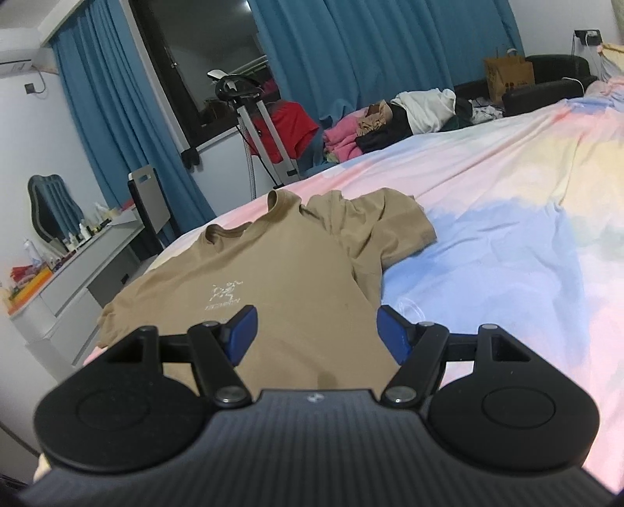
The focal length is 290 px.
How far is it from the spot at pixel 96,338 over to the bed at pixel 507,218 (inches)? Reply in plain English. Taking depth into account, the spot at pixel 96,338 and the bed at pixel 507,218 are 61.2 inches apart.
Kindly provide the distance between the spot at pixel 115,74 and the spot at pixel 398,20. [inches] Reply in plain English. The distance separating the spot at pixel 115,74 and the spot at pixel 398,20 is roughly 73.0 inches.
At what distance from the camera does the spot at pixel 115,74 appear (inches)? Reply in plain English. Along the camera's viewing axis, the spot at pixel 115,74 is 53.1 inches out.
distance the spot at pixel 197,97 and the spot at pixel 498,261
[inches] Reply in plain English. The spot at pixel 498,261 lies at a distance from the spot at pixel 197,97 of about 81.8 inches.
is the spot at pixel 398,20 nearer to camera compared to the bed at pixel 507,218 no
